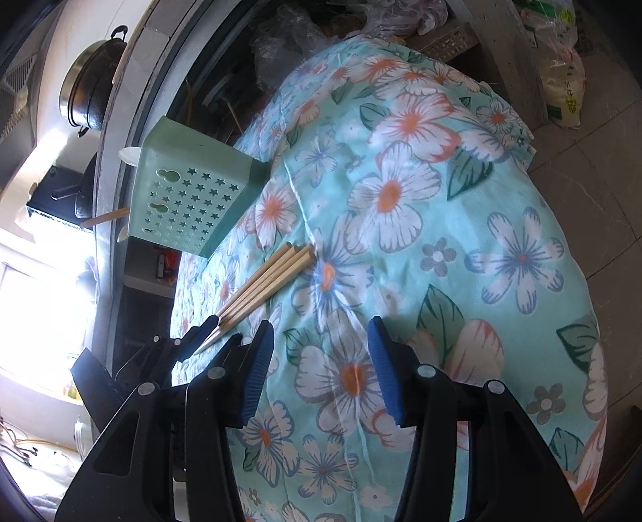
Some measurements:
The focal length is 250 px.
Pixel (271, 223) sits 0.207 m from the camera.
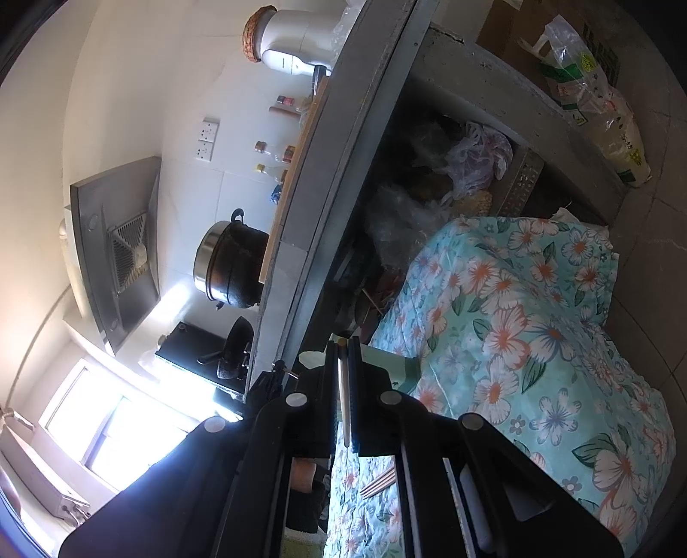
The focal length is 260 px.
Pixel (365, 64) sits 0.300 m from the camera.
